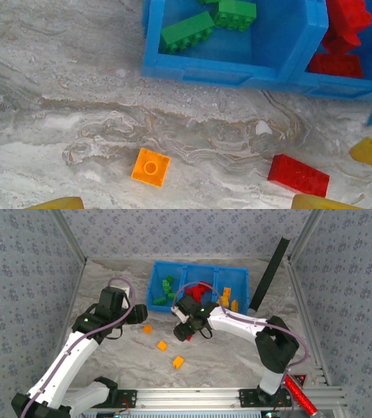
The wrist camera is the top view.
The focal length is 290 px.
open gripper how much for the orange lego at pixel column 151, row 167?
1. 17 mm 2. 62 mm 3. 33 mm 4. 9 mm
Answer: 3
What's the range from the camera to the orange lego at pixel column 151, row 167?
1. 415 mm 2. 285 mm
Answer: 2
